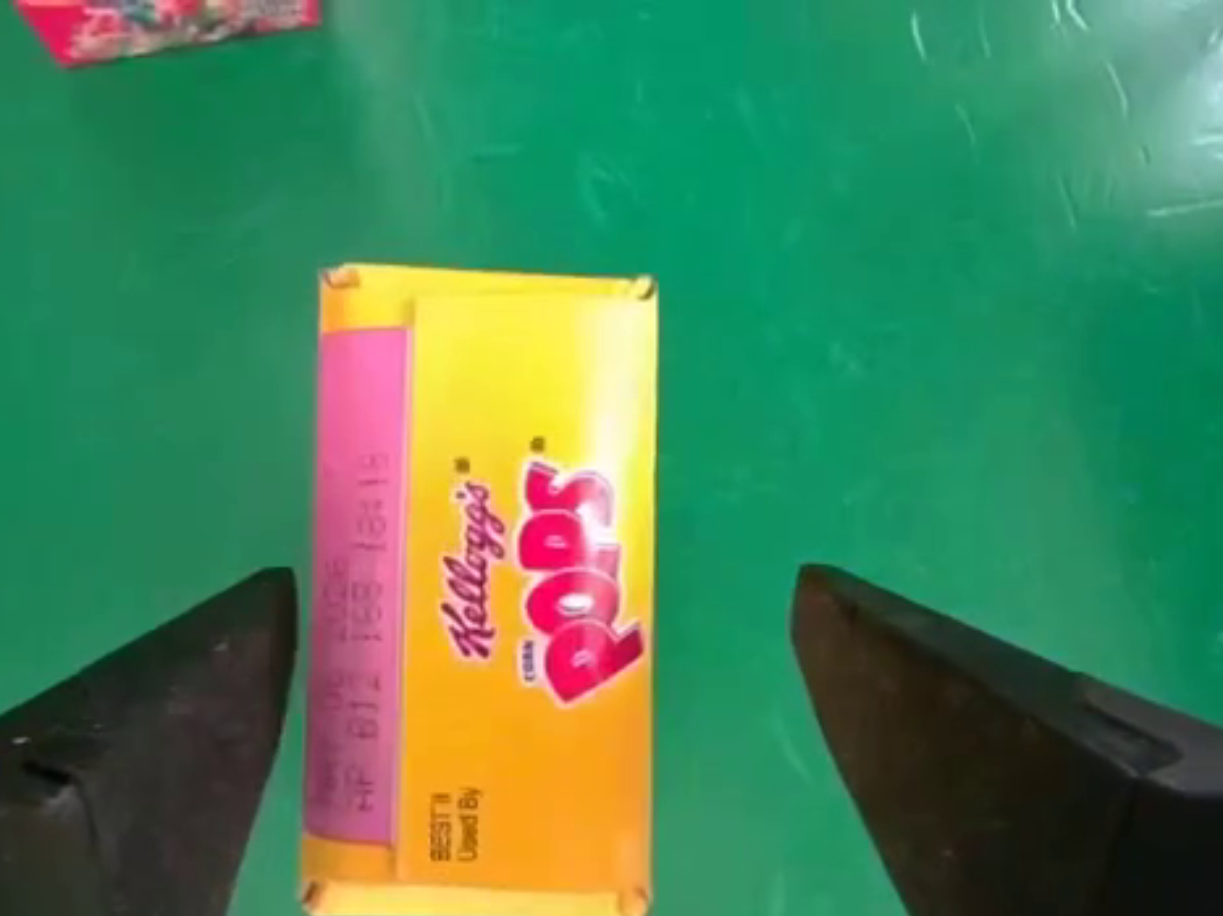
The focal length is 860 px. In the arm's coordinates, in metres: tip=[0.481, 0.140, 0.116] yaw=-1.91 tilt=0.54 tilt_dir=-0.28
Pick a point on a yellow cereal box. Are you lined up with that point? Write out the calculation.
Yellow cereal box: pixel (481, 604)
Going straight down, the gripper lands at: (569, 615)
Error right in the image ~ -0.011 m
Error up in the image ~ 0.000 m
Image right, in the arm's axes = (cos(yaw), sin(yaw)) = (cos(-1.91), sin(-1.91)) = (-0.333, -0.943)
Image up, in the arm's axes = (-sin(yaw), cos(yaw)) = (0.943, -0.333)
Move = error right * image right + error up * image up = -0.011 * (-0.333, -0.943) + 0.000 * (0.943, -0.333) = (0.004, 0.010) m
New position = tip + move = (0.481, 0.140) + (0.004, 0.010) = (0.485, 0.150) m
Length of the move = sqrt(0.004**2 + 0.010**2) = 0.011 m
Lined up (within 0.02 m)? 0.011 < 0.02, so yes
